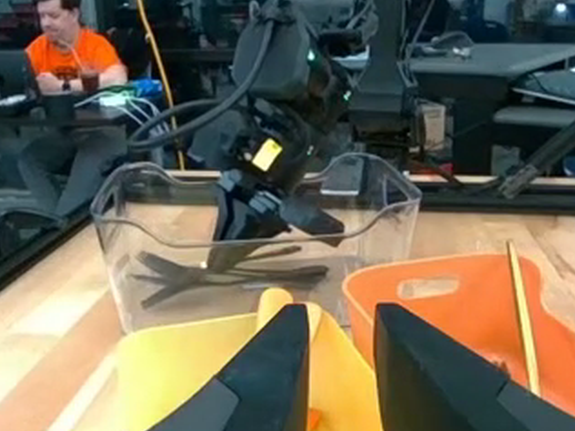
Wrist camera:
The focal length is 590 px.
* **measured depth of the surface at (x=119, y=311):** 47 centimeters
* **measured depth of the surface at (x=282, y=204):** 48 centimeters
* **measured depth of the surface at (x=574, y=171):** 85 centimeters
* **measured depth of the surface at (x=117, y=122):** 217 centimeters
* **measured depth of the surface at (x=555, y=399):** 38 centimeters
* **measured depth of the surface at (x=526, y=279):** 40 centimeters
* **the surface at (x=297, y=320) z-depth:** 10 centimeters
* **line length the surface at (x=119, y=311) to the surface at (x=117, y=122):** 182 centimeters
